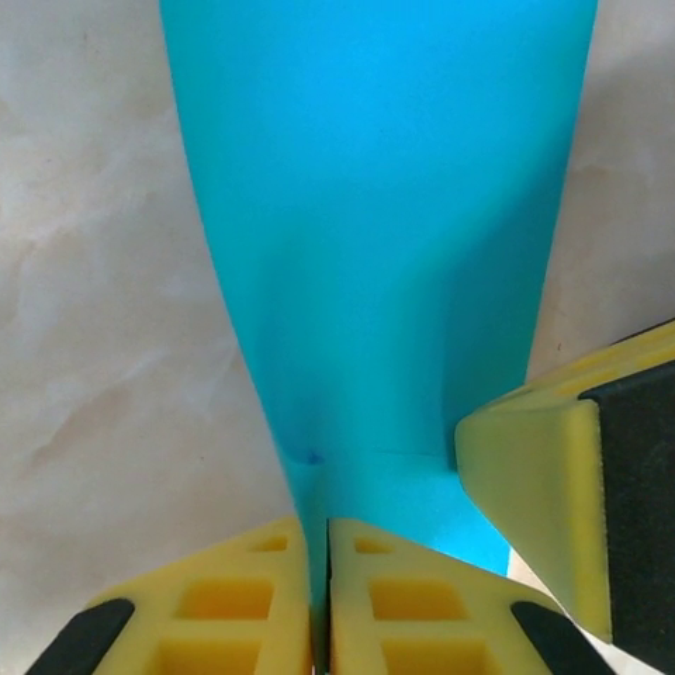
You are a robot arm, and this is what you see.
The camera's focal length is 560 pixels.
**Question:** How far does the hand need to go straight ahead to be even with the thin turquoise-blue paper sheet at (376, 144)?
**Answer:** 4.3 centimeters

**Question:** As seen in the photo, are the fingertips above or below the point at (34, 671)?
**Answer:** above

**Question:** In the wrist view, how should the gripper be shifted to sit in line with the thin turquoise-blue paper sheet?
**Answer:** 1.0 centimeters right, 6.0 centimeters up

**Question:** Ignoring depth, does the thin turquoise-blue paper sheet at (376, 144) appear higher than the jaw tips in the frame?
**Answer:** yes

